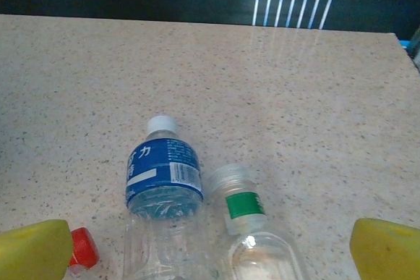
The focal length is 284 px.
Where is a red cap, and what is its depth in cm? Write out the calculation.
Position in the image: (83, 247)
Endpoints: (84, 265), (86, 229)
Size in pixels = sqrt((86 - 84)**2 + (265 - 229)**2) = 36 px
Real size ~ 2.5 cm
Distance from the camera = focal length * real size / size in pixels = 284 * 2.5 / 36 = 19.7 cm
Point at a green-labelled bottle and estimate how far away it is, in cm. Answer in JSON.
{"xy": [244, 205], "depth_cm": 21.7}
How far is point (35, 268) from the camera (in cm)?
7.5
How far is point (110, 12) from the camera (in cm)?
47.5
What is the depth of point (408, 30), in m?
0.45
